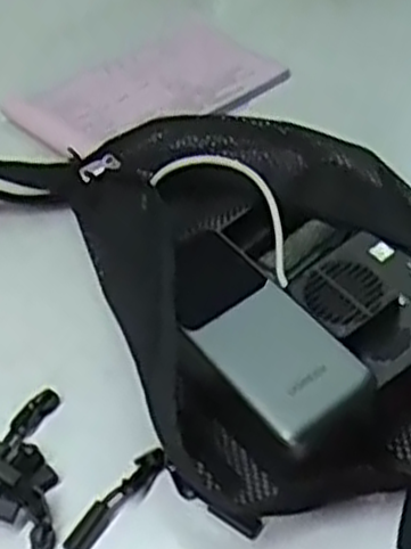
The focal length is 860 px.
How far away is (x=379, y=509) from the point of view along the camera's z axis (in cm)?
39.2

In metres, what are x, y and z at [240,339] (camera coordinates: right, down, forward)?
(0.016, 0.029, 0.401)

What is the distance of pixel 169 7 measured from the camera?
0.734 meters

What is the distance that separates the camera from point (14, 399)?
1.455 ft

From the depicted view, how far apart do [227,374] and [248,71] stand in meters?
0.321

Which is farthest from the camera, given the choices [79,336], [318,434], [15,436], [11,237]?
[11,237]

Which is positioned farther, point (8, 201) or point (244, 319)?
point (8, 201)

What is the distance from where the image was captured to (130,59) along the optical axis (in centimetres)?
65.1

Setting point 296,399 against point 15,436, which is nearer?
point 296,399

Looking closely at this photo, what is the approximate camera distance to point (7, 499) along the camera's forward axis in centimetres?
39.4

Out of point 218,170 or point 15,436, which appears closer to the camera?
point 15,436

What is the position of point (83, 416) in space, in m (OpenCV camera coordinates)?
(-0.060, 0.069, 0.436)

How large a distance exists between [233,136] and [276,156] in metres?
0.036

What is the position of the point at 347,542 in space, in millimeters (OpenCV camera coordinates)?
(62, 114, 387)

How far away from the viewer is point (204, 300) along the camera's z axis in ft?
1.371

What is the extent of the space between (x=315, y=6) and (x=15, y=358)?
1.335 ft

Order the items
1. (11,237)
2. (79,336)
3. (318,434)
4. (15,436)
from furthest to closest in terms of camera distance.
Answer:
(11,237) > (79,336) > (15,436) > (318,434)

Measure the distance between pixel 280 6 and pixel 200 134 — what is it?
0.803 ft

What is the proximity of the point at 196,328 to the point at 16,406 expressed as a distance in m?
0.102

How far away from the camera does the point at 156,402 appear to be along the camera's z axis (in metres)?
0.393

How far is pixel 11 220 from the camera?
0.531 m

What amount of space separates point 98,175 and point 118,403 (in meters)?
0.144

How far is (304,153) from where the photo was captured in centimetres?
53.0
